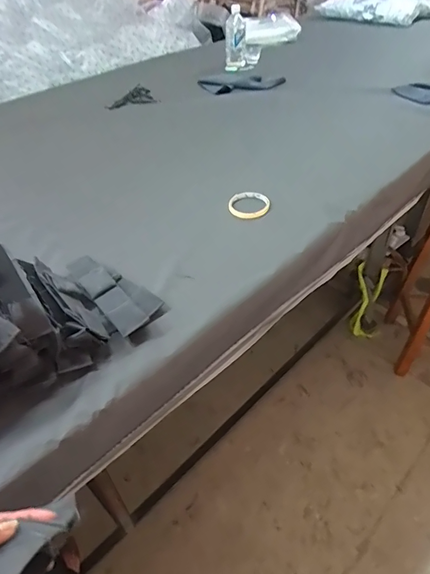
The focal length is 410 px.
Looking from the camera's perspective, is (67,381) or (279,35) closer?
(67,381)

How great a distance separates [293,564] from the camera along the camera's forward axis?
112.6cm

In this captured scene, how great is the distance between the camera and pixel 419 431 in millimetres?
1386

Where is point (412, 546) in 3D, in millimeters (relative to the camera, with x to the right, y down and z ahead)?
(534, 702, 1114)

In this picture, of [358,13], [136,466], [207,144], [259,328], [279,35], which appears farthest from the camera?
[358,13]

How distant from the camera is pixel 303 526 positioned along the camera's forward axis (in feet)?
3.842

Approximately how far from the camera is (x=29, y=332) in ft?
1.797

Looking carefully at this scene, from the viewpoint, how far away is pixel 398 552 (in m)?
1.100

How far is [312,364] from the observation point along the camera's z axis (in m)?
1.640

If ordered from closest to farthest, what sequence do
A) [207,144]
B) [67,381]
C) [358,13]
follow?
[67,381]
[207,144]
[358,13]

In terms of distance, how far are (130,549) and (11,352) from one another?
90.5cm

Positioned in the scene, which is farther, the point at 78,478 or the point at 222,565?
the point at 222,565

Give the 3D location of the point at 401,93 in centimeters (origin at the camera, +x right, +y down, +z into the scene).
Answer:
(60.4, -62.6, 133.0)

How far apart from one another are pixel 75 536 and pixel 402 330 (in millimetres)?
1393

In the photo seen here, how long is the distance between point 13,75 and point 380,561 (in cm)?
232.9

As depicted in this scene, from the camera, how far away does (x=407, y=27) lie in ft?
6.982

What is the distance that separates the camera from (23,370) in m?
0.560

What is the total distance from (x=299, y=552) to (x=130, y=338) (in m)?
0.914

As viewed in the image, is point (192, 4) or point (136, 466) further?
point (192, 4)

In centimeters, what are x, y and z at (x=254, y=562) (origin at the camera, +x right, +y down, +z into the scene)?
(11.0, 76.6, 114.3)

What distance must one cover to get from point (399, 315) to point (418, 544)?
2.944 ft

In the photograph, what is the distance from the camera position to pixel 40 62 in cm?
183.3

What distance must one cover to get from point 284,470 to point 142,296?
2.926 ft
